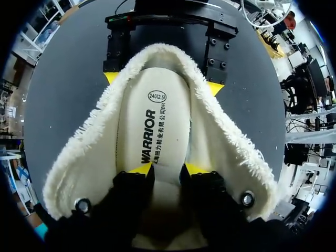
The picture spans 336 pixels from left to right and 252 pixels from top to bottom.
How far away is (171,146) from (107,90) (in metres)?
0.073

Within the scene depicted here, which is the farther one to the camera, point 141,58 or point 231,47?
point 231,47

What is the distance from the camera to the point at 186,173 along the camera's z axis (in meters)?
0.088

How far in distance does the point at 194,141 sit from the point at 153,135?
0.126 ft

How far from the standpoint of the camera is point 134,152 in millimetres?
97

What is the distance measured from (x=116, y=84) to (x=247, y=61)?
0.686ft

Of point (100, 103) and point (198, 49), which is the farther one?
point (198, 49)

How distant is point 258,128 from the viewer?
132 millimetres

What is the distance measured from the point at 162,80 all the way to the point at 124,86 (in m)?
0.042

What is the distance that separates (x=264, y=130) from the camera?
133 millimetres

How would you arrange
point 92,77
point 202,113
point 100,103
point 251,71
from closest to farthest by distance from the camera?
point 100,103
point 202,113
point 92,77
point 251,71

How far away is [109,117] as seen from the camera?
0.211 ft

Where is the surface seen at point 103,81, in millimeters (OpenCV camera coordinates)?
(-84, -54, 118)

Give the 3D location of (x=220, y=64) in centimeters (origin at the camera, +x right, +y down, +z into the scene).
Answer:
(4.6, -5.3, 8.2)

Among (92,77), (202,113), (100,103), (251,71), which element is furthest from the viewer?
(251,71)

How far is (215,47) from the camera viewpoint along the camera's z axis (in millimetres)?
77

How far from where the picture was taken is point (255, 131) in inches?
5.15

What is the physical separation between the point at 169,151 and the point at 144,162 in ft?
0.087

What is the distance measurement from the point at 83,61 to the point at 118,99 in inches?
5.42

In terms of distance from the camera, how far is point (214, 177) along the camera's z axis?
0.232 feet

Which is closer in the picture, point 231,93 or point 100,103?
point 100,103

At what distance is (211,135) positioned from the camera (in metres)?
0.082

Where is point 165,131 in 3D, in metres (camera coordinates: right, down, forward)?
(-0.003, 0.008, 0.102)
